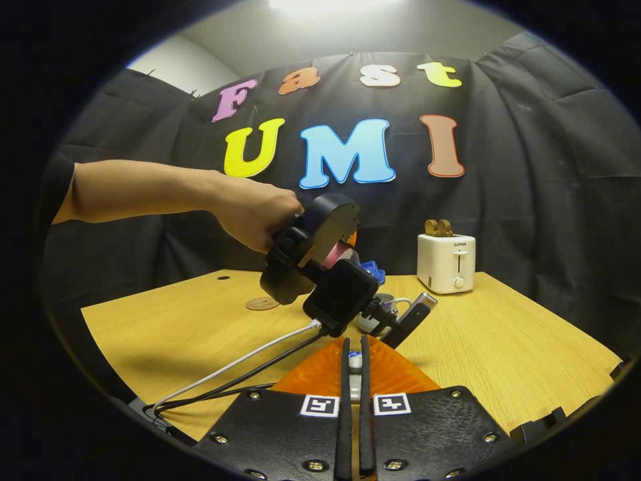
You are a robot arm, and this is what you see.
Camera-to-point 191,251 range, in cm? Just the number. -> 91.2
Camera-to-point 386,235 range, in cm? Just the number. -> 72.5
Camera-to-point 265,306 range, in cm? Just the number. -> 48.7
